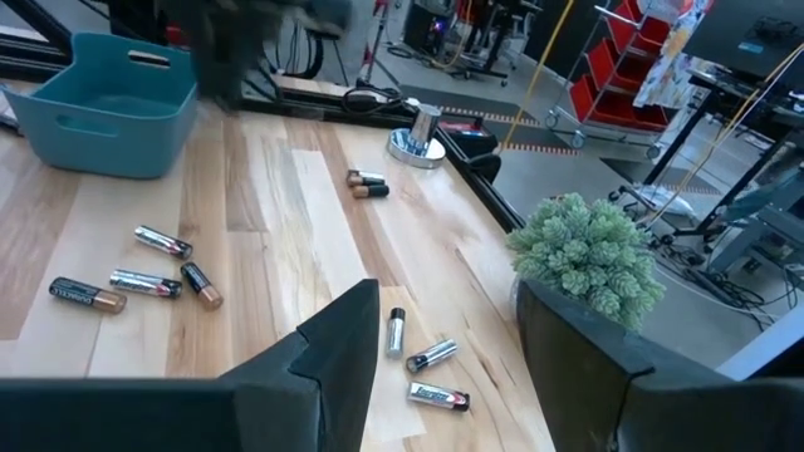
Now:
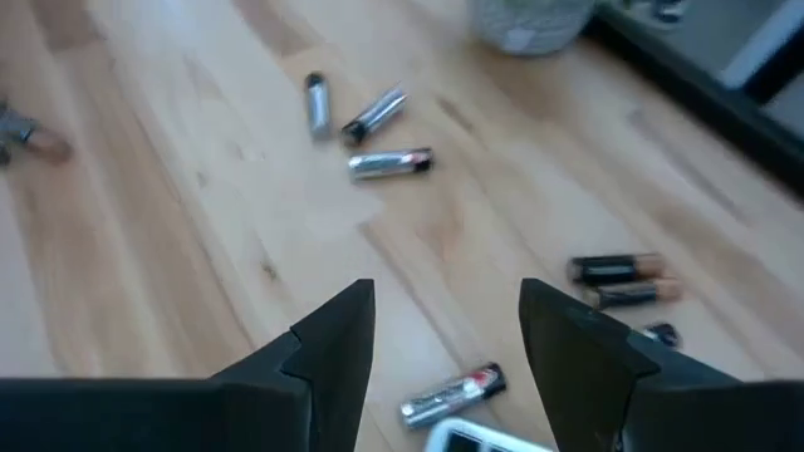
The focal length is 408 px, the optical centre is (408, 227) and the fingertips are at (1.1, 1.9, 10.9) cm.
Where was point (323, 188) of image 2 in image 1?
[384, 399]
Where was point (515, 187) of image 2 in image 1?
[525, 448]
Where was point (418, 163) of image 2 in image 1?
[458, 404]
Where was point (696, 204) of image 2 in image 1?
out of view
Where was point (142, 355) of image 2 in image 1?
out of view
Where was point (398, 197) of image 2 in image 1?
[438, 426]
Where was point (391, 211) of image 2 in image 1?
[430, 436]
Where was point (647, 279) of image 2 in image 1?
out of view
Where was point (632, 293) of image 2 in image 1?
out of view
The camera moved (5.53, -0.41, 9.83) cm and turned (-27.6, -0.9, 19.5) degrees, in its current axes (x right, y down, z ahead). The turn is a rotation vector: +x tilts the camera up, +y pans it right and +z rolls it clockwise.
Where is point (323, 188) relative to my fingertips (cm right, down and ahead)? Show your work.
Match in image 1: (384, 399)
Lens distortion: small
With the camera's turn undone = (384, 399) rotated by (27.6, 0.9, -19.5) degrees = (414, 194)
Disparity in x = 414 - 323 = 91 px
Pixels from centre = 414 - 408 = 6 px
Depth = (focal length * move right - pixels from centre * move ahead) / disparity = (408 * 5.53 - 6 * 9.83) / 91 = (2256.24 - 58.98) / 91 = 2197.26 / 91 = 24.1 cm
Right of the camera = (x - centre x) * depth / focal length = (323 - 408) * 24.1 / 408 = -5.0 cm
Down from the camera = (y - centre y) * depth / focal length = (188 - 227) * 24.1 / 408 = -2.3 cm
From the fingertips = (right, down, depth) - fingertips = (-5.0, -2.3, 24.1) - (1.1, 1.9, 10.9) = (-6.1, -4.2, 13.2) cm
Would the fingertips close on that exact spot? no
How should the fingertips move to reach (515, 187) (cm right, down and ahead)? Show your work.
Match in image 1: (525, 448)
Lens distortion: small, but the shift is too small to rely on once the turn is undone
Estimated depth ≈ 24.7 cm
Right of the camera = (x - centre x) * depth / focal length = (515 - 408) * 24.7 / 408 = 6.5 cm
Down from the camera = (y - centre y) * depth / focal length = (187 - 227) * 24.7 / 408 = -2.4 cm
From the fingertips = (right, down, depth) - fingertips = (6.5, -2.4, 24.7) - (1.1, 1.9, 10.9) = (5.4, -4.3, 13.8) cm
Would the fingertips close on that exact spot? no
